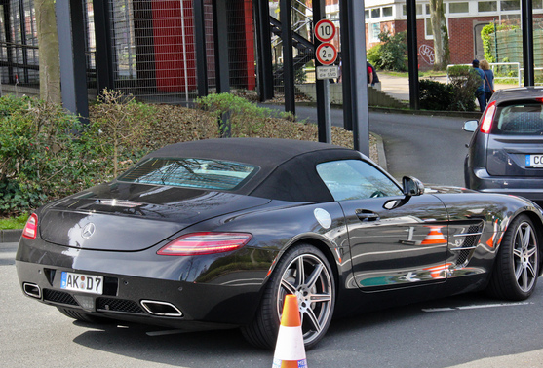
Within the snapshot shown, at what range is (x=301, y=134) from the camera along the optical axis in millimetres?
18053

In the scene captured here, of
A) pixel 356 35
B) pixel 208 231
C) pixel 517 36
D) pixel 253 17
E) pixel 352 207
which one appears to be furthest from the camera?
pixel 517 36

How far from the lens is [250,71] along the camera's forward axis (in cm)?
2719

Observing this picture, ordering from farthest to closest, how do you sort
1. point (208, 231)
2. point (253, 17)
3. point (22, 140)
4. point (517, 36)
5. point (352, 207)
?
1. point (517, 36)
2. point (253, 17)
3. point (22, 140)
4. point (352, 207)
5. point (208, 231)

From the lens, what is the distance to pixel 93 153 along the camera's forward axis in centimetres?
1137

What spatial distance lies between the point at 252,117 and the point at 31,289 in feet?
32.5

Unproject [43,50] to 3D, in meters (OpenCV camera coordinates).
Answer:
(-3.44, -2.02, 12.58)

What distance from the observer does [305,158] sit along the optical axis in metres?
5.58

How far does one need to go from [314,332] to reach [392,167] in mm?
10930

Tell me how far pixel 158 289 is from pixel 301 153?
1554 mm

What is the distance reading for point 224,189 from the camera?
17.1 ft

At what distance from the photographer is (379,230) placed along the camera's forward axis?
5624mm

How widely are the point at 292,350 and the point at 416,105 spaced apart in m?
23.8

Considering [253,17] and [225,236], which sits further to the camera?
[253,17]

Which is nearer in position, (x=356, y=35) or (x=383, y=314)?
(x=383, y=314)

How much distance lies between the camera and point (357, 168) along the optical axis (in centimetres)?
595

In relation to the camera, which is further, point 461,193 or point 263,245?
point 461,193

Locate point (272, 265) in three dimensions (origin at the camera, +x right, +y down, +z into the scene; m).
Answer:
(0.01, 0.47, 4.82)

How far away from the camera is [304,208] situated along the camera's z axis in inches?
205

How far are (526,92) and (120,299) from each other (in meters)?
6.39

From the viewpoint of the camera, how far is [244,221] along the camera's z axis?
15.8 feet

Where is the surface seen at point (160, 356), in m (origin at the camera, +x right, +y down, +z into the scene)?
(-0.66, 1.03, 4.97)

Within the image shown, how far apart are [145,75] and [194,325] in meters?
14.8
